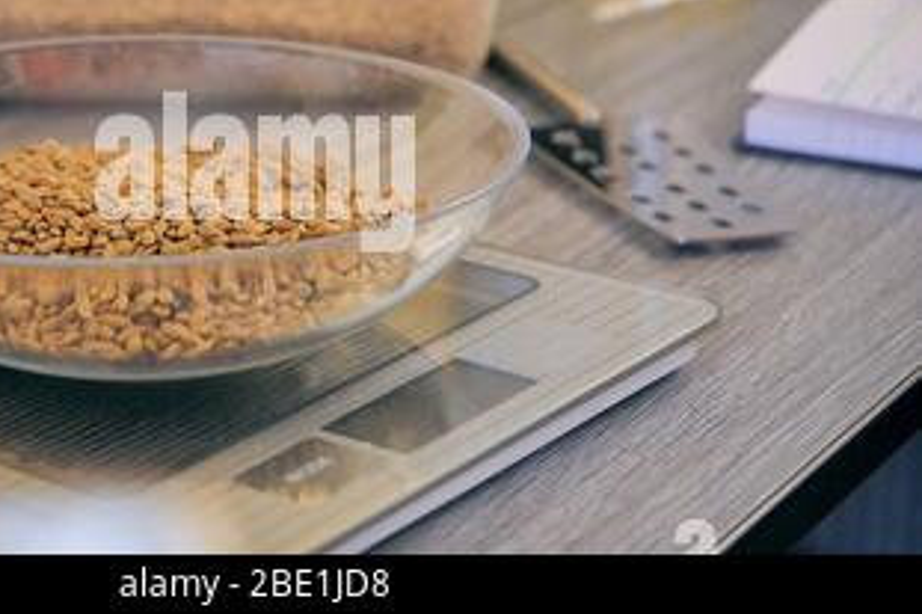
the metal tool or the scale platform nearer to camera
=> scale platform
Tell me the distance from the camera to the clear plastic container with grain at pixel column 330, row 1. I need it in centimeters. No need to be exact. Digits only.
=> 106
